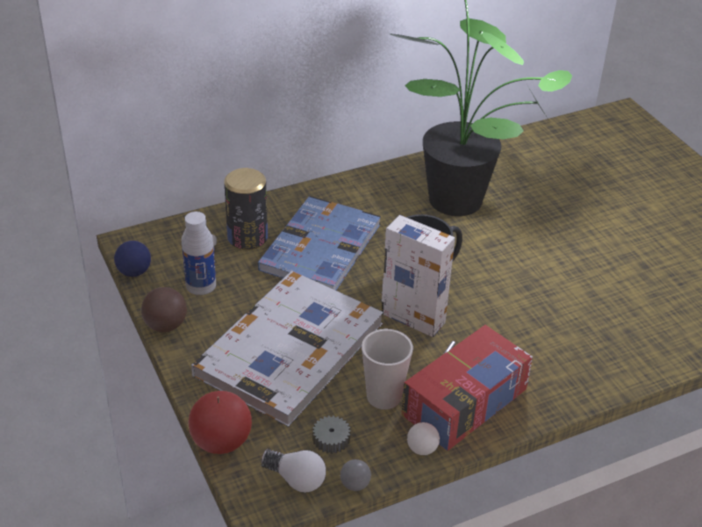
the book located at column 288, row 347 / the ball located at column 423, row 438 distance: 26 cm
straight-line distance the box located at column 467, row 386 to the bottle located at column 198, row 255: 46 cm
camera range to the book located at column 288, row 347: 158 cm
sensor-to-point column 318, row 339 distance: 160 cm
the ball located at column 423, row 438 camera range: 144 cm
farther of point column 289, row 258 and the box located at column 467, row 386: point column 289, row 258
